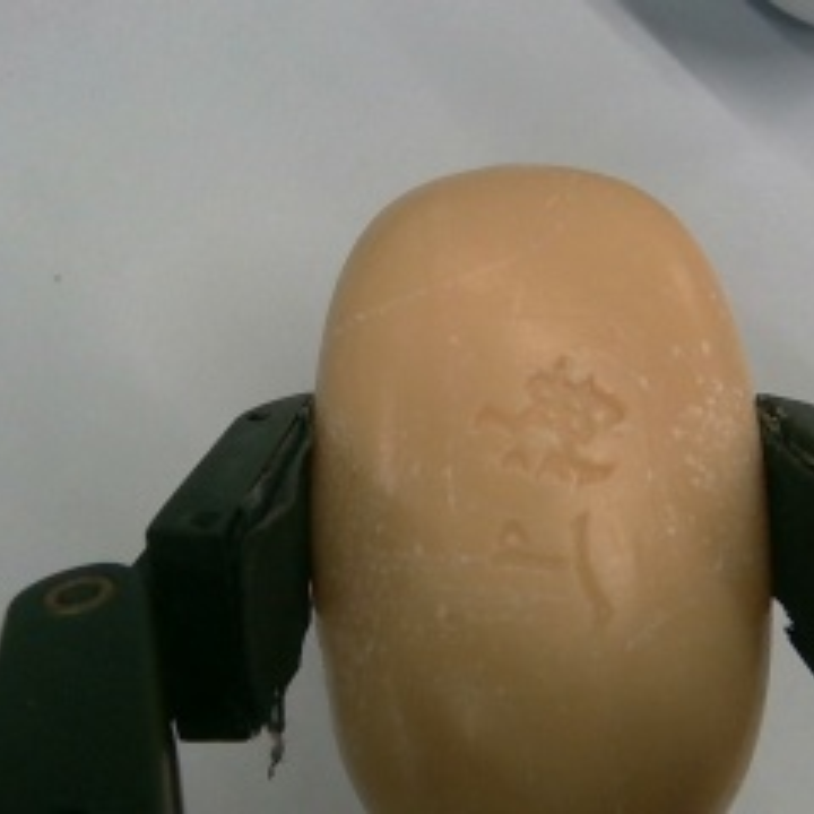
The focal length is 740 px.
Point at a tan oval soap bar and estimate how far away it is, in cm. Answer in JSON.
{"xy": [540, 561], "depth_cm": 7.5}
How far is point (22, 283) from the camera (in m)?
0.190
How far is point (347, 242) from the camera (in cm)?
19.7
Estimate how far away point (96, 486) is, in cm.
17.8
